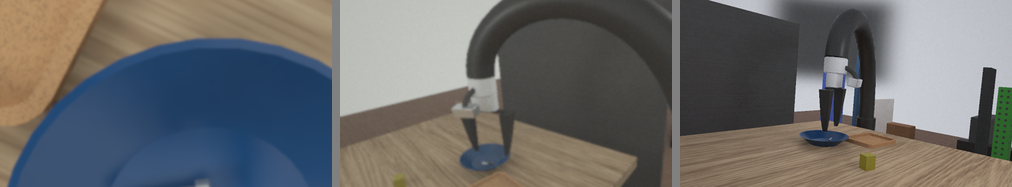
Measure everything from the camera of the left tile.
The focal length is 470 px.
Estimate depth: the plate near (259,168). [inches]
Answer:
6.6 inches
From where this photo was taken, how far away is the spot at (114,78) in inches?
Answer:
5.8 inches
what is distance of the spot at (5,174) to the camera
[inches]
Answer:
6.9 inches
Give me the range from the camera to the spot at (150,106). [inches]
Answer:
6.2 inches
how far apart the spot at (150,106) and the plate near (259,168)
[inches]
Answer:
1.8 inches
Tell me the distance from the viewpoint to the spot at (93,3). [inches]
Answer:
6.1 inches
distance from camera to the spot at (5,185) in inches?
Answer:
6.9 inches
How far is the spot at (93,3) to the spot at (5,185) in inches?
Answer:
3.0 inches
